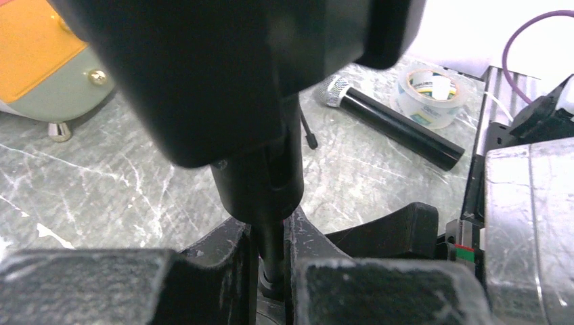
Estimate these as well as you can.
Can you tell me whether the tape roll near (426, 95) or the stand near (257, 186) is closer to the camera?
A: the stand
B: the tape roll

A

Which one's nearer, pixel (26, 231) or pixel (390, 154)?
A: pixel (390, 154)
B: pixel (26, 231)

B

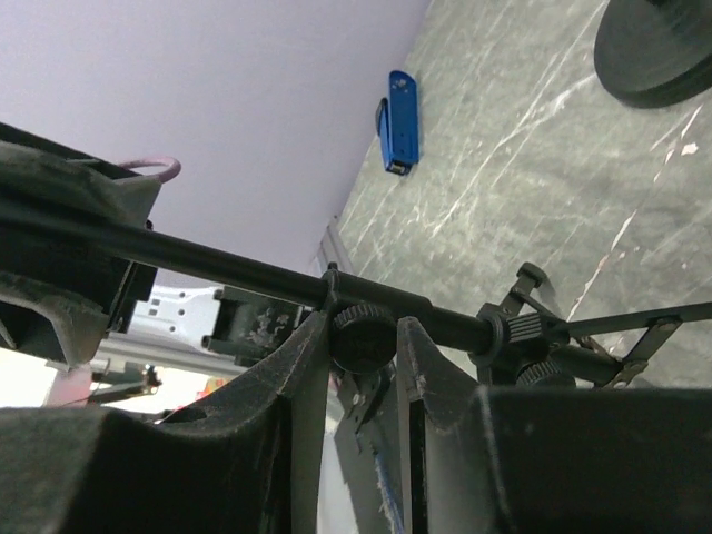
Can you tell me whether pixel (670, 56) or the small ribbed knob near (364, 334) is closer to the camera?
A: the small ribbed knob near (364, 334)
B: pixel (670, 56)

A

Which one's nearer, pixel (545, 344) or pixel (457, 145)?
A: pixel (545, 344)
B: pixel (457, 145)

A

